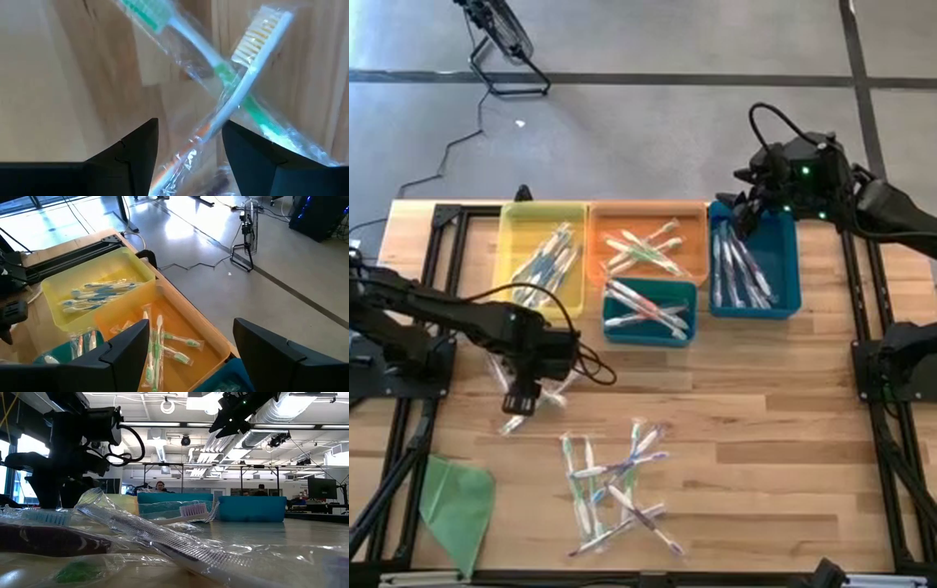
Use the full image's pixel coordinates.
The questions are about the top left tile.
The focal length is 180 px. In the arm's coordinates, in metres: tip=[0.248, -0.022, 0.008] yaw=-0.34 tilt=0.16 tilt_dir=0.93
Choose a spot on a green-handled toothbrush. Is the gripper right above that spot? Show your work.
Green-handled toothbrush: at (197, 41)
Where the gripper would land: (190, 126)
Offset right in the picture ≈ 0.003 m
Offset up in the picture ≈ 0.053 m
Picture right, in the arm's axes = (cos(yaw), sin(yaw)) = (cos(-0.34), sin(-0.34)) = (0.943, -0.333)
Picture up, in the arm's axes = (-sin(yaw), cos(yaw)) = (0.333, 0.943)
Move = offset right × picture right + offset up × picture up = 0.003 × (0.943, -0.333) + 0.053 × (0.333, 0.943) = (0.020, 0.049) m
New position = tip + move = (0.248, -0.022) + (0.020, 0.049) = (0.268, 0.027) m
Distance to move = √(0.020² + 0.049²) = 0.053 m
Lined up (within 0.02 m)? 0.053 ≥ 0.02, so no
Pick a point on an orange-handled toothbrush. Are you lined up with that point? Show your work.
Orange-handled toothbrush: at (248, 76)
Where the gripper would land: (190, 126)
Offset right in the picture ≈ 0.031 m
Offset up in the picture ≈ 0.033 m
Picture right, in the arm's axes = (cos(yaw), sin(yaw)) = (cos(-0.34), sin(-0.34)) = (0.943, -0.333)
Picture up, in the arm's axes = (-sin(yaw), cos(yaw)) = (0.333, 0.943)
Move = offset right × picture right + offset up × picture up = 0.031 × (0.943, -0.333) + 0.033 × (0.333, 0.943) = (0.040, 0.021) m
New position = tip + move = (0.248, -0.022) + (0.040, 0.021) = (0.288, -0.001) m
Distance to move = √(0.040² + 0.021²) = 0.045 m
Lined up (within 0.02 m)? 0.045 ≥ 0.02, so no
